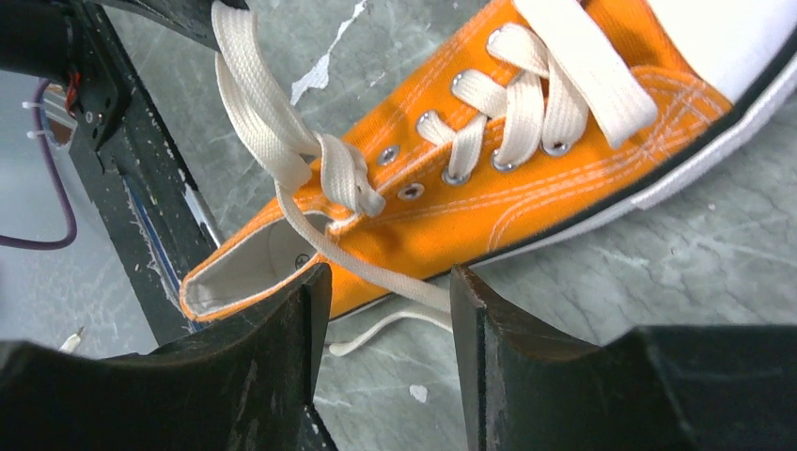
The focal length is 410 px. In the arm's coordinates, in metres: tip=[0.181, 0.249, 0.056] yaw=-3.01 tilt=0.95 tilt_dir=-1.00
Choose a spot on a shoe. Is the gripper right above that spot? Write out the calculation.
Shoe: pixel (582, 102)
Where the gripper would land: (390, 274)
Offset right in the picture ≈ 0.065 m
Offset up in the picture ≈ 0.054 m
Picture right, in the arm's axes = (cos(yaw), sin(yaw)) = (cos(-3.01), sin(-3.01)) = (-0.991, -0.131)
Picture up, in the arm's axes = (-sin(yaw), cos(yaw)) = (0.131, -0.991)
Move = offset right * picture right + offset up * picture up = 0.065 * (-0.991, -0.131) + 0.054 * (0.131, -0.991) = (-0.057, -0.062) m
Goal = tip + move = (0.181, 0.249) + (-0.057, -0.062) = (0.124, 0.187) m
Distance to move = sqrt((-0.057)^2 + (-0.062)^2) = 0.084 m
Lined up (within 0.02 m)? 0.084 >= 0.02, so no
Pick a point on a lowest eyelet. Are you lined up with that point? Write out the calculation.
Lowest eyelet: pixel (411, 192)
Where the gripper would land: (390, 274)
Offset right in the picture ≈ 0.010 m
Offset up in the picture ≈ 0.030 m
Picture right, in the arm's axes = (cos(yaw), sin(yaw)) = (cos(-3.01), sin(-3.01)) = (-0.991, -0.131)
Picture up, in the arm's axes = (-sin(yaw), cos(yaw)) = (0.131, -0.991)
Move = offset right * picture right + offset up * picture up = 0.010 * (-0.991, -0.131) + 0.030 * (0.131, -0.991) = (-0.006, -0.031) m
Goal = tip + move = (0.181, 0.249) + (-0.006, -0.031) = (0.175, 0.218) m
Distance to move = sqrt((-0.006)^2 + (-0.031)^2) = 0.032 m
Lined up (within 0.02 m)? 0.032 >= 0.02, so no
